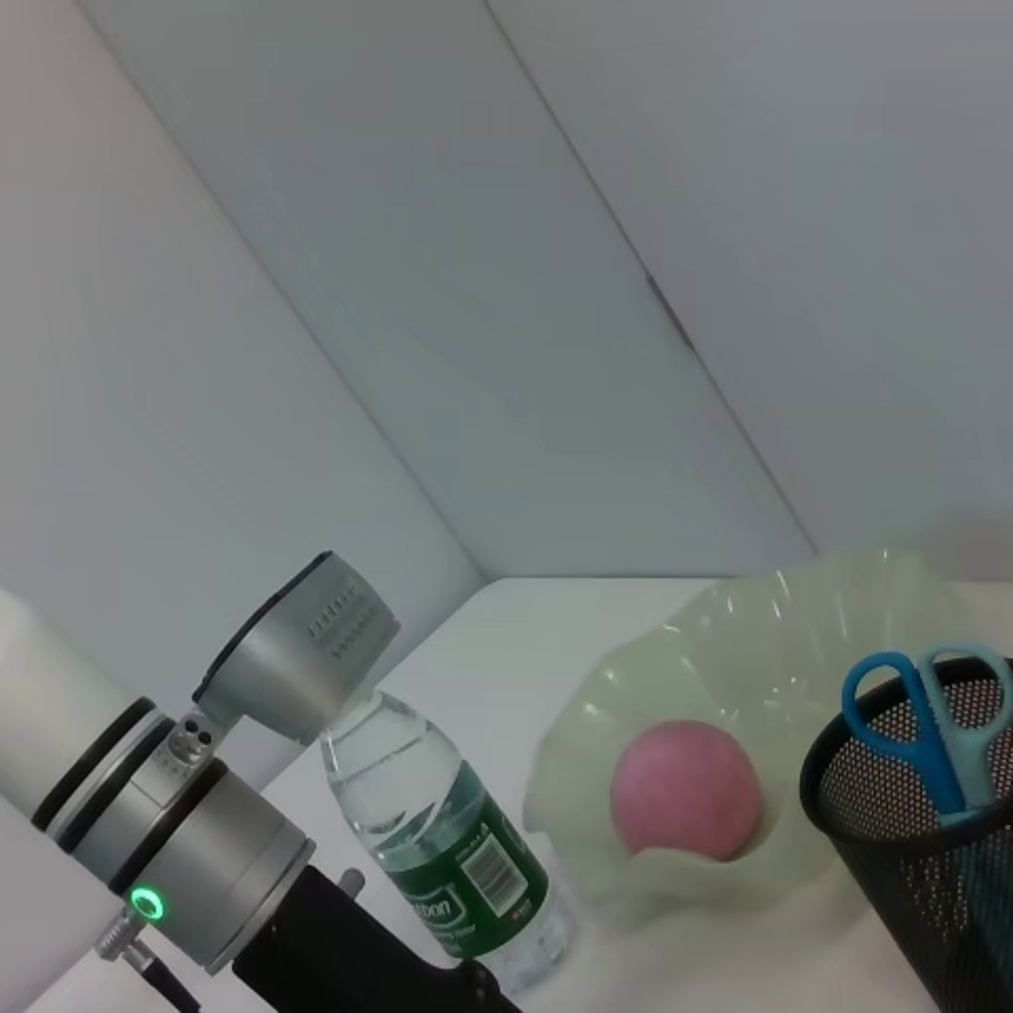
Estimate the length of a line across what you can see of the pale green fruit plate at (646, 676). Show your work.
Real size ≈ 21.0 cm
Opposite edges: (609, 906), (867, 549)
Size in pixels = √((867 − 609)² + (906 − 549)²) = 440 px
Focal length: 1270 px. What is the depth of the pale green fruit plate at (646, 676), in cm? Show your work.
Distance from the camera = focal length × real size / size in pixels = 1270 × 21.0 / 440 = 60.6 cm
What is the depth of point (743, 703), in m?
0.649
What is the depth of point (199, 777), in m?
0.437
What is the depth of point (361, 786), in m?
0.558
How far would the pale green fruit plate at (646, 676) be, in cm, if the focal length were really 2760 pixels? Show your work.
Distance from the camera = focal length × real size / size in pixels = 2760 × 21.0 / 440 = 131.7 cm
